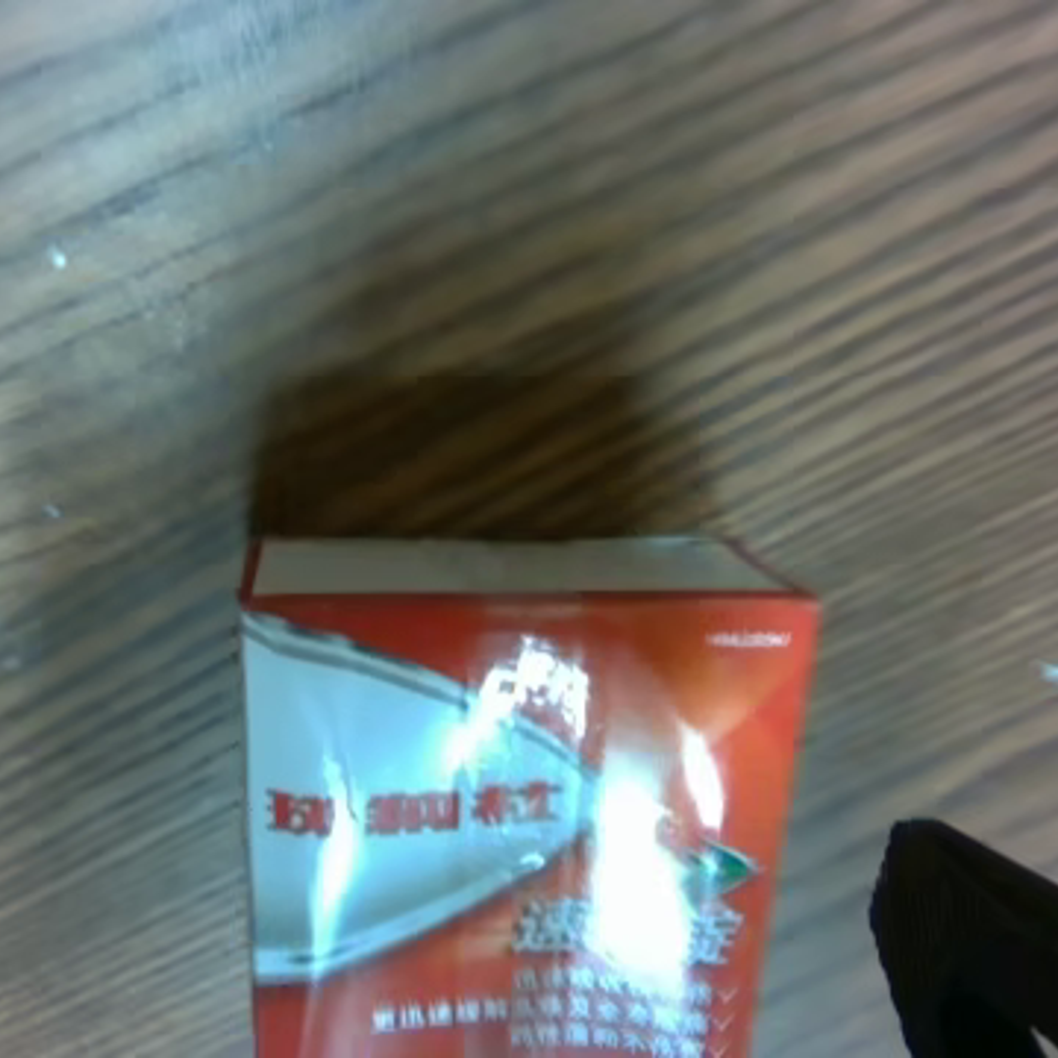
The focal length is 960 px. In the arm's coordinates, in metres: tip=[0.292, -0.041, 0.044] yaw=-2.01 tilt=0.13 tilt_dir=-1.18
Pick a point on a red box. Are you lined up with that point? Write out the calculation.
Red box: at (506, 824)
Where the gripper would land: (399, 812)
Error right in the picture ~ 0.012 m
Error up in the picture ~ -0.002 m
Picture right, in the arm's axes = (cos(yaw), sin(yaw)) = (cos(-2.01), sin(-2.01)) = (-0.425, -0.905)
Picture up, in the arm's axes = (-sin(yaw), cos(yaw)) = (0.905, -0.425)
Move = error right * picture right + error up * picture up = 0.012 * (-0.425, -0.905) + (-0.002) * (0.905, -0.425) = (-0.007, -0.010) m
New position = tip + move = (0.292, -0.041) + (-0.007, -0.010) = (0.285, -0.051) m
Distance to move = sqrt((-0.007)**2 + (-0.010)**2) = 0.012 m
Lined up (within 0.02 m)? 0.012 < 0.02, so yes
